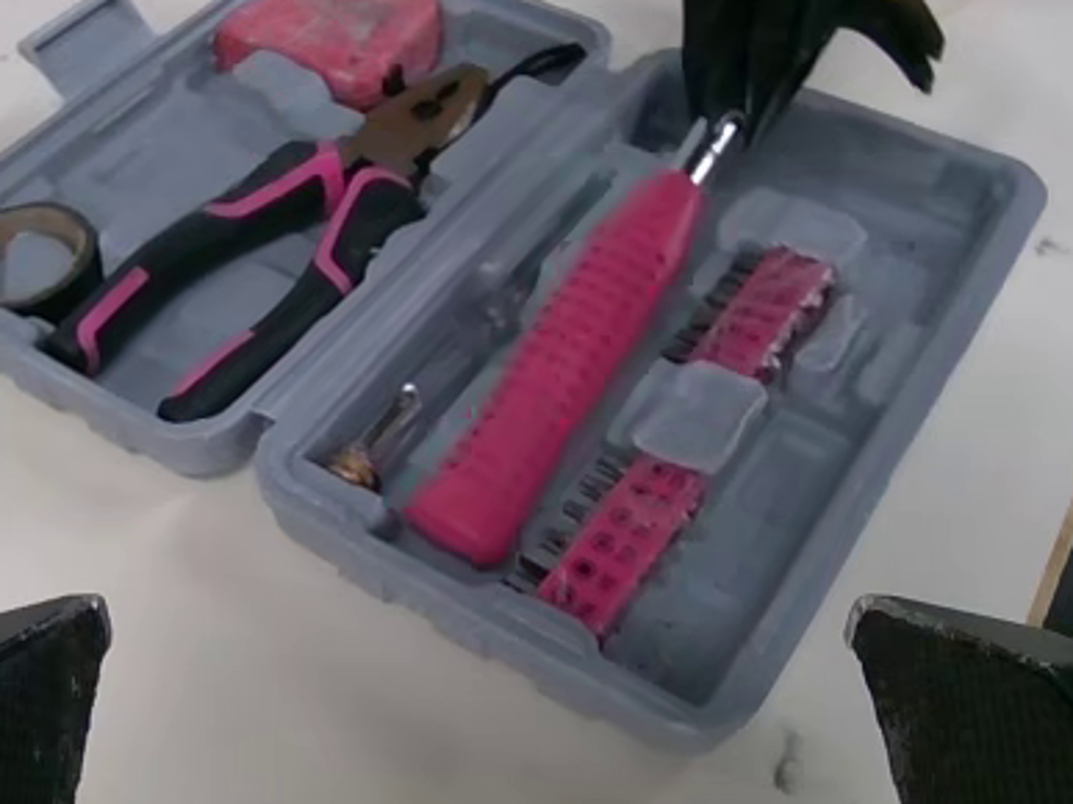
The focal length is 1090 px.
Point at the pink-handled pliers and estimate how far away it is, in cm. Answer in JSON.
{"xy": [347, 237], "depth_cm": 29.0}
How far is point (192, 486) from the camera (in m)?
0.262
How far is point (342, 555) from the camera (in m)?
0.238
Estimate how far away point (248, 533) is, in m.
0.254
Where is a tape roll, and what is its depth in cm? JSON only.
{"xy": [23, 248], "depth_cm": 30.3}
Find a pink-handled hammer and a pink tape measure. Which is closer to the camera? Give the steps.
Pink-handled hammer: at (564, 359), depth ≈ 25.9 cm
Pink tape measure: at (317, 12), depth ≈ 34.5 cm
Depths: 25.9 < 34.5
Answer: pink-handled hammer
